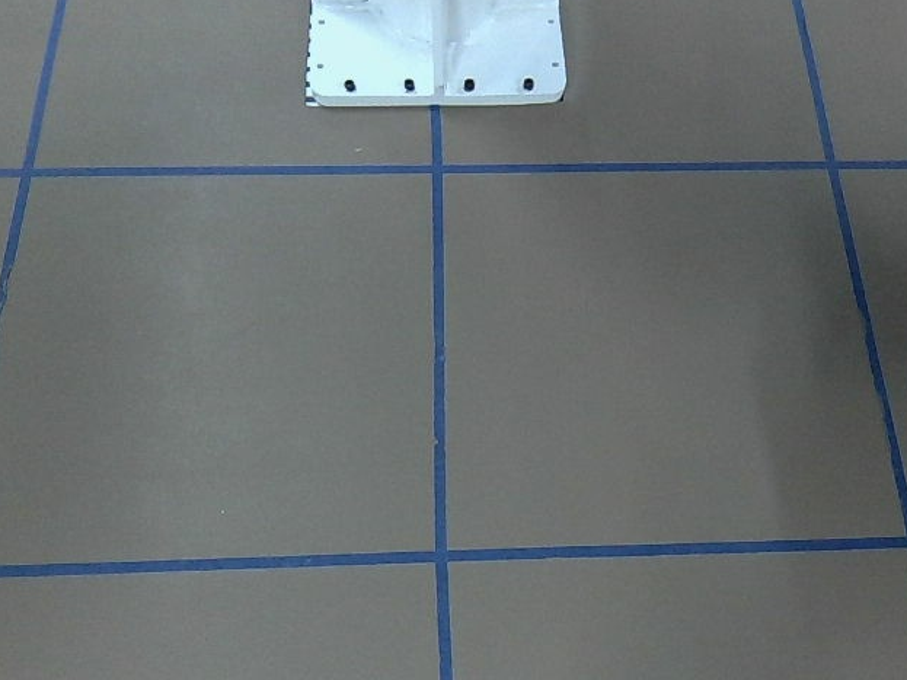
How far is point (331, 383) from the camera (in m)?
0.893
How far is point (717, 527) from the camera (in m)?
0.859
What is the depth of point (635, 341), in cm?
93.0
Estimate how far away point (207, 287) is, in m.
0.929
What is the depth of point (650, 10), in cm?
110.9
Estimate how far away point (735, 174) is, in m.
1.014
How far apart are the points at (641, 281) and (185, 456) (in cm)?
44.6
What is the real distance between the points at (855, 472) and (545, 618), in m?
0.307
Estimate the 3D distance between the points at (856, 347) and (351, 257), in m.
0.483
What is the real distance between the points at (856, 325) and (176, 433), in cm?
63.0
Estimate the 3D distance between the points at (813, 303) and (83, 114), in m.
0.745
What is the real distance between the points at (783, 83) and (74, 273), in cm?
74.0
